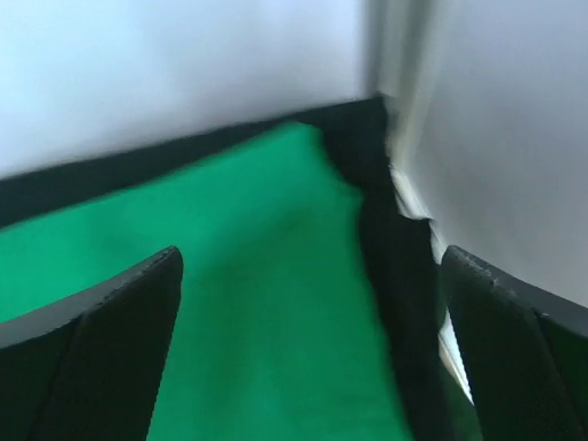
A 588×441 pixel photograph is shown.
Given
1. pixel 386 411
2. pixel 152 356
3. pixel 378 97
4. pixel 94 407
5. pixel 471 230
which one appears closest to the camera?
pixel 94 407

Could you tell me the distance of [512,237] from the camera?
0.736 feet

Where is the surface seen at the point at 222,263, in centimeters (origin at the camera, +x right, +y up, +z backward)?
(-3.2, -1.9, -20.3)

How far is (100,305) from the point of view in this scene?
10.0cm

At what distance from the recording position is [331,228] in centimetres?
19.9

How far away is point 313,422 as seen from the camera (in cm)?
18.2

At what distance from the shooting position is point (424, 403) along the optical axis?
183mm

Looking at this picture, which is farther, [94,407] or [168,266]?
[168,266]

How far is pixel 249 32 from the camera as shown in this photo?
20.6 cm

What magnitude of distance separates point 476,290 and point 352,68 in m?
0.179

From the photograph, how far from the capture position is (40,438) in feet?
0.256

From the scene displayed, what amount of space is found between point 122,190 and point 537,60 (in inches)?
7.27

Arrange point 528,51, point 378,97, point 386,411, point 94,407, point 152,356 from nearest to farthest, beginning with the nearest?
point 94,407 → point 152,356 → point 528,51 → point 386,411 → point 378,97

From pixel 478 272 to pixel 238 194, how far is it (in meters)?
0.118

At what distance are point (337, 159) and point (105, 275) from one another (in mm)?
118

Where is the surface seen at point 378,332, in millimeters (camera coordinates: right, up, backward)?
(36, -47, -189)

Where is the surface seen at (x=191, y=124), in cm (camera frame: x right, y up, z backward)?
(-5.7, 5.4, -25.1)

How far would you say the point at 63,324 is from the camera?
0.293 feet

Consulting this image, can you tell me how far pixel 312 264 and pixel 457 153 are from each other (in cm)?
10.8

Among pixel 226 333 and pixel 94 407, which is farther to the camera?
pixel 226 333

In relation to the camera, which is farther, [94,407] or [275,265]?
[275,265]

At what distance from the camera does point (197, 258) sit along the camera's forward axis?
20.5 centimetres

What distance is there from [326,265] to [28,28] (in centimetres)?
14.6
